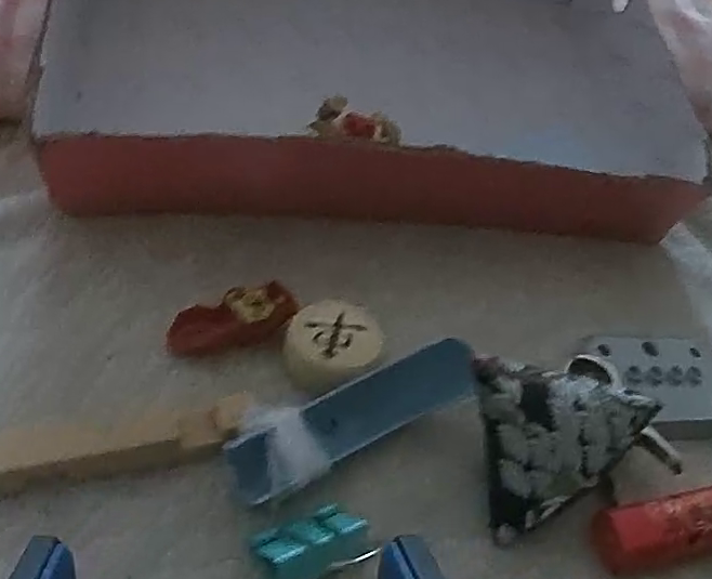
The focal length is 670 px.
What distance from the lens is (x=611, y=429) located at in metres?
0.163

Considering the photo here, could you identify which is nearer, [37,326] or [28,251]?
[37,326]

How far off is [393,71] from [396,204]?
3.43 inches

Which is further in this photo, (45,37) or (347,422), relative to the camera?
(45,37)

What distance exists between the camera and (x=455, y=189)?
0.251 m

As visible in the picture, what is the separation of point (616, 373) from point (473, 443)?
0.194 ft

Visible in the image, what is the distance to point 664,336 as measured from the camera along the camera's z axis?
0.256 meters

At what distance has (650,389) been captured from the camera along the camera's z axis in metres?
0.220

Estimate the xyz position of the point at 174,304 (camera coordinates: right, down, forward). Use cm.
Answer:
(-6.0, 0.5, 21.6)

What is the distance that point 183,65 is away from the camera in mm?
282

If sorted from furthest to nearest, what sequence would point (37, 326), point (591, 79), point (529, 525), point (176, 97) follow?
point (591, 79) → point (176, 97) → point (37, 326) → point (529, 525)

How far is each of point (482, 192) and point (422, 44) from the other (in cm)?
11.0

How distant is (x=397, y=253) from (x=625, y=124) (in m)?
0.172

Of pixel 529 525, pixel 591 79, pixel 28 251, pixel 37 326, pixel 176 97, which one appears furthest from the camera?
pixel 591 79

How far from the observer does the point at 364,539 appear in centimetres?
15.8

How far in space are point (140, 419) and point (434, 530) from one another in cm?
8.6

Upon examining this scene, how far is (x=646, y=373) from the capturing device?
0.224 meters

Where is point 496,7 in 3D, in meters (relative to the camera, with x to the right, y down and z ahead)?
(0.085, -0.162, 0.352)

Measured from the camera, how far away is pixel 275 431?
0.536 ft

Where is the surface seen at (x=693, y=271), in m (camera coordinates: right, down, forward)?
(0.166, -0.014, 0.296)

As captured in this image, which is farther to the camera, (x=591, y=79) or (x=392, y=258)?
(x=591, y=79)

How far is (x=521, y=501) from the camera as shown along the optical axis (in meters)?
0.168

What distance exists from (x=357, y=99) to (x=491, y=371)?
0.163 meters
